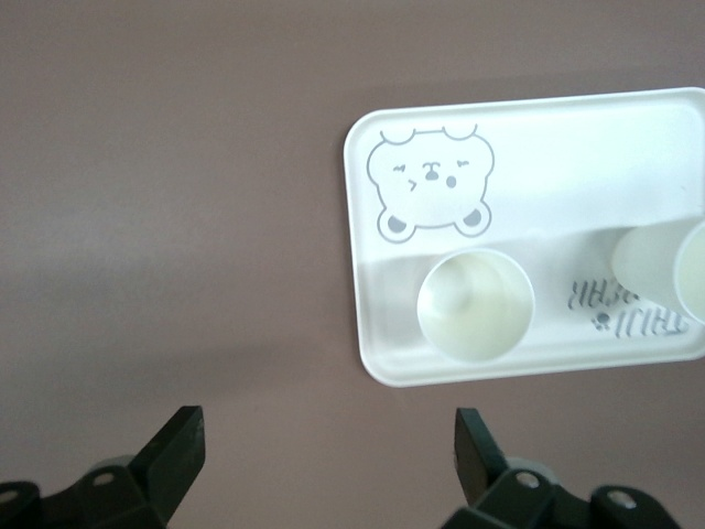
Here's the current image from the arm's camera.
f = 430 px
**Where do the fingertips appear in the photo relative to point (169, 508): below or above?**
In the photo, the fingertips are above point (169, 508).

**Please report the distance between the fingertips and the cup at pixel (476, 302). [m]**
0.22 metres in a straight line.

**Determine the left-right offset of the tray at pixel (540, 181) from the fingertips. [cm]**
Around 16 centimetres to the right.

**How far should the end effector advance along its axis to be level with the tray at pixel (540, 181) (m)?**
0.20 metres in the pointing direction.

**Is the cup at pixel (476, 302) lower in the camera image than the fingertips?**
No.

